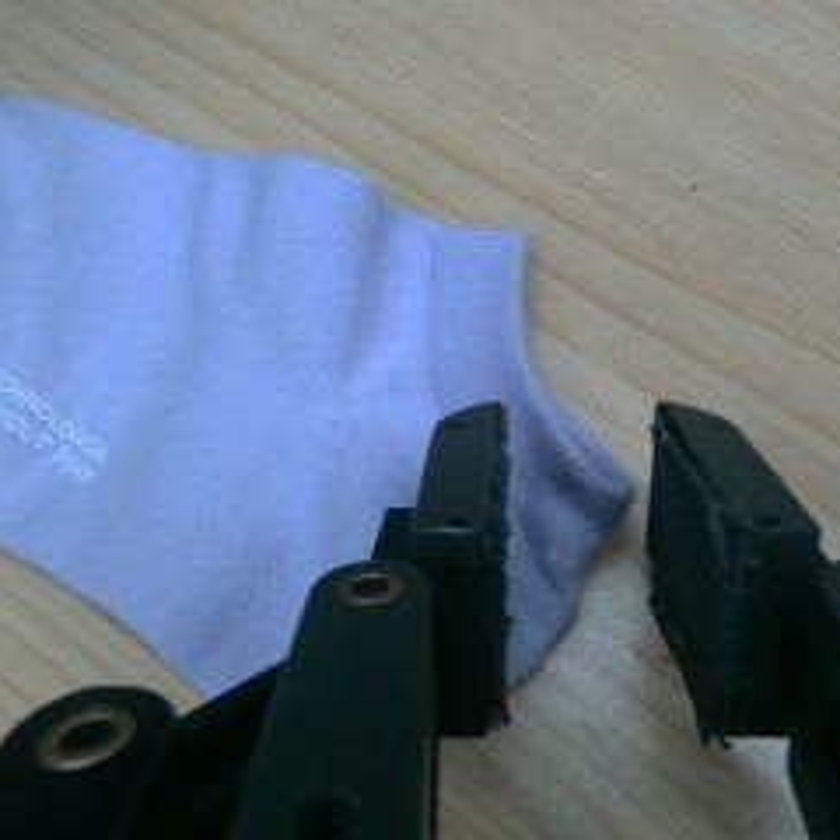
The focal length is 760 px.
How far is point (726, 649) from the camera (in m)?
0.072
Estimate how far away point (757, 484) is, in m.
0.075
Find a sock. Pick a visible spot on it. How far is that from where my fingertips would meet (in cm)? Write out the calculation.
Where the fingertips would meet: at (573, 463), depth: about 11.2 cm
Sock: at (159, 330), depth: about 13.2 cm
Ahead = object depth - fingertip depth = 13.2 - 11.2 = 2.0 cm
Right of the fingertips: about -7.0 cm
Down from the fingertips: about -2.2 cm
Distance = sqrt(ahead^2 + right^2 + down^2) = sqrt(2.0^2 + (-7.0)^2 + (-2.2)^2) = 7.6 cm
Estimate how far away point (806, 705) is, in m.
0.069
